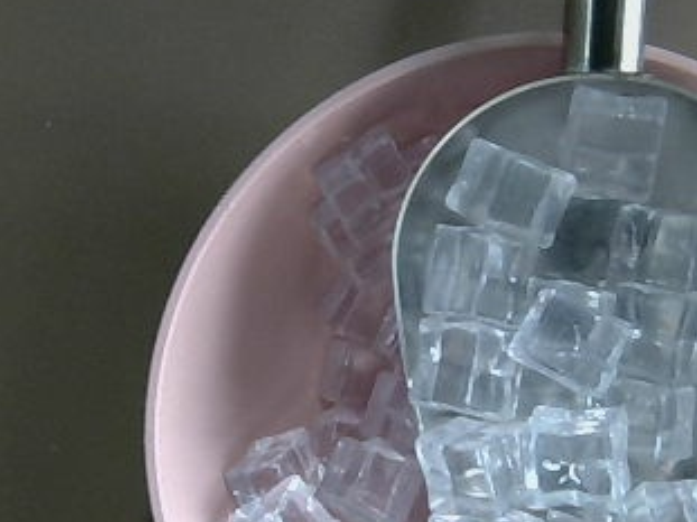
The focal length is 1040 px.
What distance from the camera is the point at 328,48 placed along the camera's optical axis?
1.175 ft

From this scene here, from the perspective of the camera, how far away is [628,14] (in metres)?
0.238

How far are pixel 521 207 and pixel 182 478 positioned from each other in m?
0.112

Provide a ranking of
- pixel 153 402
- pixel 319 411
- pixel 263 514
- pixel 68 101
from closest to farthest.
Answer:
pixel 153 402, pixel 263 514, pixel 319 411, pixel 68 101

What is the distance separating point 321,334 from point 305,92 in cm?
8.4

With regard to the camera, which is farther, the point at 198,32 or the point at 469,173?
the point at 198,32

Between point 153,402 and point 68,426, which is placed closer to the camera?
point 153,402

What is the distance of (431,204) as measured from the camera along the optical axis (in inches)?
10.33

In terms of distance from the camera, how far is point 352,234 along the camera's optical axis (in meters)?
0.291

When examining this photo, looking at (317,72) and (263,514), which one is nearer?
(263,514)

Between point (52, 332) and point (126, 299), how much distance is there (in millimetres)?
27

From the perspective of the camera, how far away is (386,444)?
29.4 centimetres

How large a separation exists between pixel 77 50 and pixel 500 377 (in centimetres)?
18.9

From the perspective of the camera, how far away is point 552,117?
259 mm

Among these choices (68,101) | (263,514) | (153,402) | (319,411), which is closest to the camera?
(153,402)

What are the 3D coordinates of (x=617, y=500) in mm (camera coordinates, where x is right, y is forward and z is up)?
(69, 259, -61)

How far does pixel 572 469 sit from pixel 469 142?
87 mm

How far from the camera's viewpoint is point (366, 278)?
0.994 feet

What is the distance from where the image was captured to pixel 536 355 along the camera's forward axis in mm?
264

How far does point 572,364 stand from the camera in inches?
10.32

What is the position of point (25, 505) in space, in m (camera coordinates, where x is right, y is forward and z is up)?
(-0.110, 0.349, -0.083)

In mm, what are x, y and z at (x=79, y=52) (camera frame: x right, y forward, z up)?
(-90, 358, 69)

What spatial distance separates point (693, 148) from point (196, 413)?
144 millimetres
